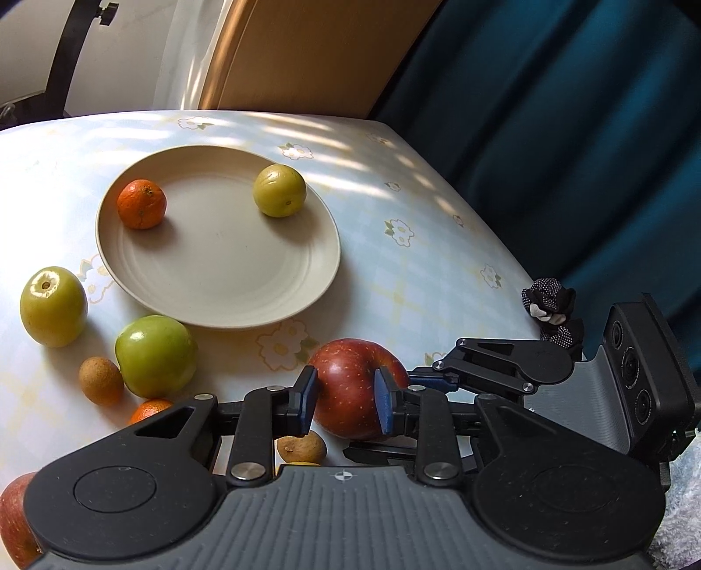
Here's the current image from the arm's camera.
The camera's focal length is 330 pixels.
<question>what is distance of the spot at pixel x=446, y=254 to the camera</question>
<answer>39.1 cm</answer>
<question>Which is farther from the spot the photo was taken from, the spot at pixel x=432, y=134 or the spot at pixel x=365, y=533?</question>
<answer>the spot at pixel x=432, y=134</answer>
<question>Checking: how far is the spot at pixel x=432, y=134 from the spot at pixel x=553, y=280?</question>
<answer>38.0 cm</answer>
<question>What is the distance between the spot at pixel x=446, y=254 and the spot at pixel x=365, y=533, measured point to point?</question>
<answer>37.9 cm</answer>
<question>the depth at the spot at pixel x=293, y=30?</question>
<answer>34.5 cm</answer>
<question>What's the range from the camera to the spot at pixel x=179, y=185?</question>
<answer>25.1 cm</answer>
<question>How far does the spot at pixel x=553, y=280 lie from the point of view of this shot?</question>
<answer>38.3 cm</answer>
